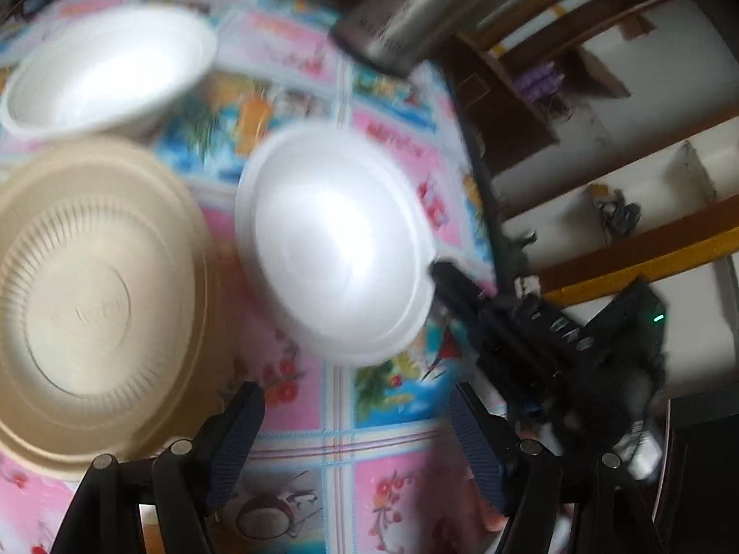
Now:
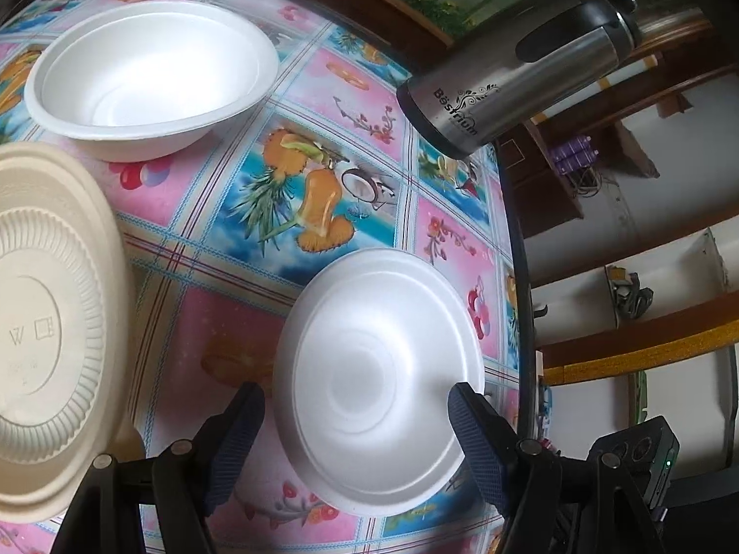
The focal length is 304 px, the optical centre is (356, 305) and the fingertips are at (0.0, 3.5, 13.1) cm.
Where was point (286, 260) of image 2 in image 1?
[223, 164]
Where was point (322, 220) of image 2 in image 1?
[256, 131]
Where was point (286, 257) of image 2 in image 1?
[223, 162]
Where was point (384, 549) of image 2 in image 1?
[359, 444]
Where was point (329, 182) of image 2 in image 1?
[261, 104]
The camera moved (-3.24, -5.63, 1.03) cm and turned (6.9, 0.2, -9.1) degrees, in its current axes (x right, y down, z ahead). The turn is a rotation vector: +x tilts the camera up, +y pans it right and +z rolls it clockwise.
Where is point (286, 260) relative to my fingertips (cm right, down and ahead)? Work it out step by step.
Match in image 1: (223, 164)
Lens distortion: too large to triangulate
Depth ≈ 16.7 cm
Right of the camera = (x − centre x) × depth / focal length = (286 − 356) × 16.7 / 304 = -3.8 cm
Down from the camera = (y − centre y) × depth / focal length = (260 − 305) × 16.7 / 304 = -2.5 cm
From the fingertips = (right, down, depth) − fingertips = (-3.8, -2.5, 16.7) − (0.0, 3.5, 13.1) = (-3.8, -6.0, 3.6) cm
Would the fingertips close on that exact spot? no
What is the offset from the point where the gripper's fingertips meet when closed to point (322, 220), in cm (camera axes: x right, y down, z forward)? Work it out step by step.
Match in image 1: (256, 131)
Lens distortion: too large to triangulate
Depth ≈ 18.8 cm
Right of the camera ≈ -2.2 cm
Down from the camera ≈ -5.4 cm
From the fingertips = (right, down, depth) − fingertips = (-2.2, -5.4, 18.8) − (0.0, 3.5, 13.1) = (-2.2, -8.9, 5.7) cm
Would the fingertips close on that exact spot? no
